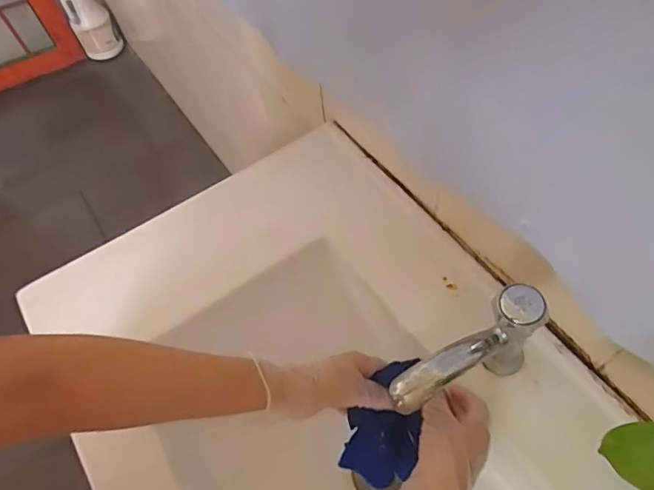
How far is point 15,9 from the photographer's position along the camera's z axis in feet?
6.735

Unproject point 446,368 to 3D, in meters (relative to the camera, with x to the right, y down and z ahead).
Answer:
(0.101, 0.104, 0.407)

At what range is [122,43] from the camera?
225.3 centimetres

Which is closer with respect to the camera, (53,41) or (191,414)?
(191,414)

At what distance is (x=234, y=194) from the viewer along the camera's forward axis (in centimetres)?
68.2

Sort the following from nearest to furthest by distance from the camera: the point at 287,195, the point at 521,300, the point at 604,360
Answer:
1. the point at 521,300
2. the point at 604,360
3. the point at 287,195

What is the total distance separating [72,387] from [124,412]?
0.174 feet

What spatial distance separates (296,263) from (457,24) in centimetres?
33.7

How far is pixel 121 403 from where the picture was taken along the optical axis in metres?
0.371

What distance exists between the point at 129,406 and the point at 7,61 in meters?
2.349

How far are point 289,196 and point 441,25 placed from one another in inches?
11.44

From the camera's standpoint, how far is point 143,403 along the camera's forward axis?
381mm

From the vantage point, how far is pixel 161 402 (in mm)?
387

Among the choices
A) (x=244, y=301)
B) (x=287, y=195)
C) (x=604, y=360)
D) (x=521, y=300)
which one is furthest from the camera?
(x=287, y=195)

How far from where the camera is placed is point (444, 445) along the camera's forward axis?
40.6 cm

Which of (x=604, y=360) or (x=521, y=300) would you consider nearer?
(x=521, y=300)

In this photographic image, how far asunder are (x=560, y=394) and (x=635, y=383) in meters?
0.073

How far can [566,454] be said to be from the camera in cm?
48.4

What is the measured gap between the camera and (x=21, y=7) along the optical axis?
206.3cm

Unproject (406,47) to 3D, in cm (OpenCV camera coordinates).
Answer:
(9.5, -23.6, 57.9)

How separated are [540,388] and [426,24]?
0.428 metres

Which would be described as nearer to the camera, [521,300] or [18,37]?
[521,300]

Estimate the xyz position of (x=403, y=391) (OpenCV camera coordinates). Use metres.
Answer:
(0.065, 0.124, 0.409)
